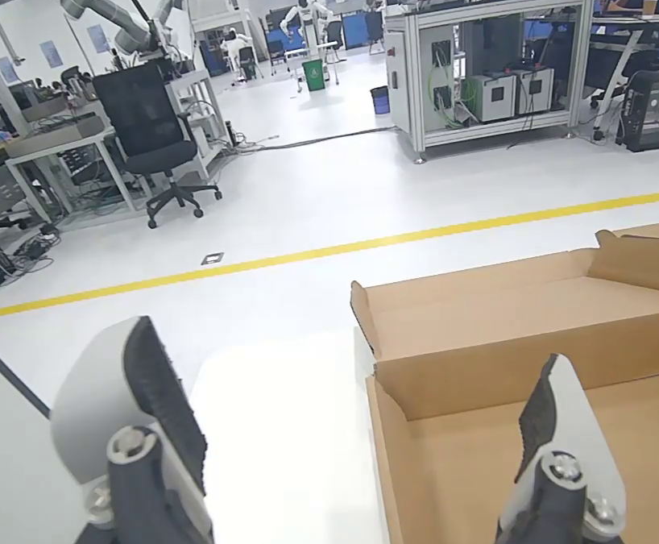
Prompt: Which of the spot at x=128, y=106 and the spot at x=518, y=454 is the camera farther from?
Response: the spot at x=128, y=106

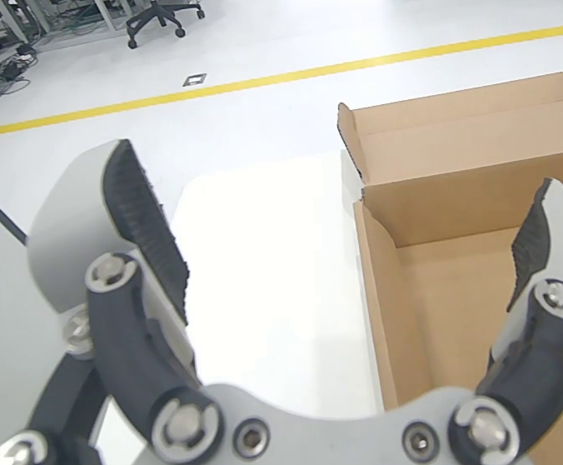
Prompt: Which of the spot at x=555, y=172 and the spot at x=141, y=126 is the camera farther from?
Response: the spot at x=141, y=126

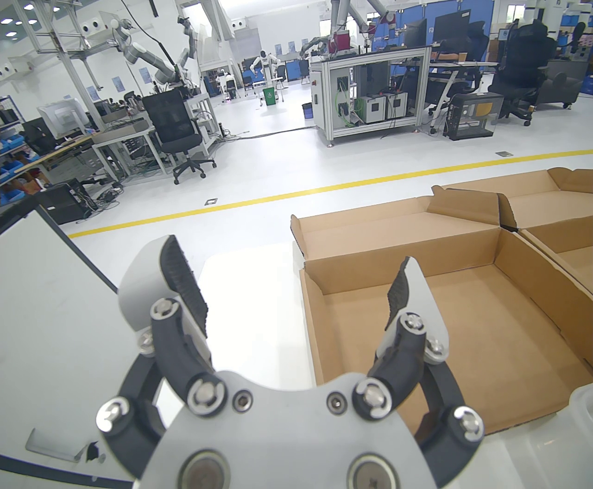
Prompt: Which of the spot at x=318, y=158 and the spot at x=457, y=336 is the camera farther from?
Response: the spot at x=318, y=158

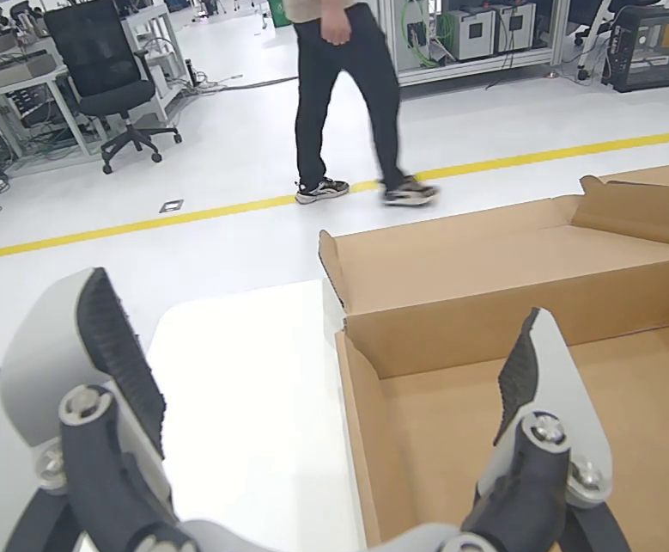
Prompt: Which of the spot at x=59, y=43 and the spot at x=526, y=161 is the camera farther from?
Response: the spot at x=59, y=43

